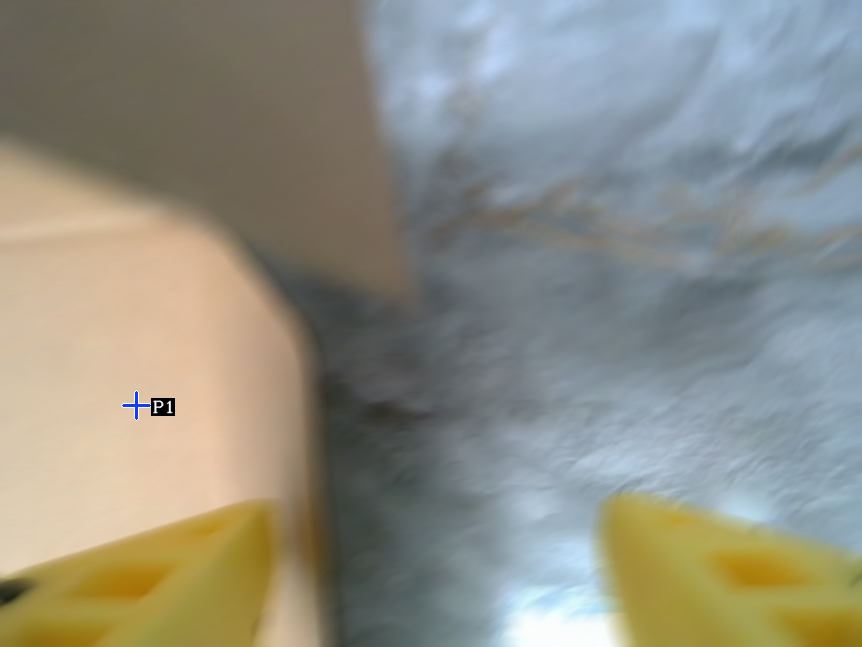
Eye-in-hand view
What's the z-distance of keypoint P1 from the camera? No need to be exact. 0.17 metres
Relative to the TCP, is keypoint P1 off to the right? No
